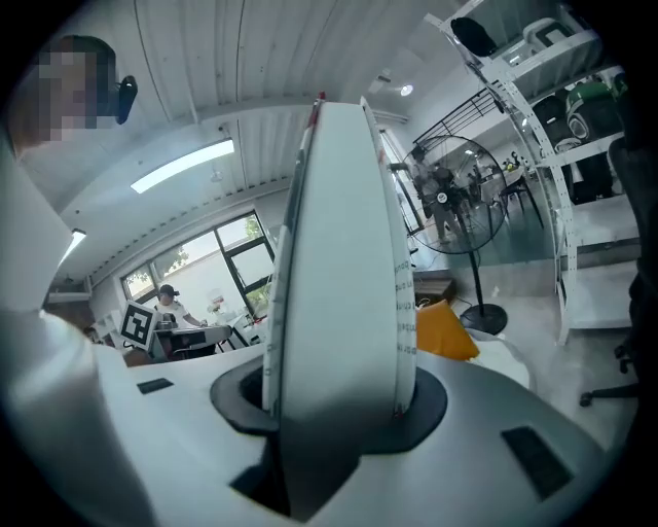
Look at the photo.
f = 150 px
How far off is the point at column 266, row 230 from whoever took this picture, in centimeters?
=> approximately 299.6 cm
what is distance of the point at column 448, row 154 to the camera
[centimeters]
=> approximately 69.4 cm
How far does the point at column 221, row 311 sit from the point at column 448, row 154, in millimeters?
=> approximately 3102 mm
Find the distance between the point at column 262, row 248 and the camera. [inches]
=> approximately 128.0 in
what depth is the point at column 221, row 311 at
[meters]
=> approximately 2.076 m
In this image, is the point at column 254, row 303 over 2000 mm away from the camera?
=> yes
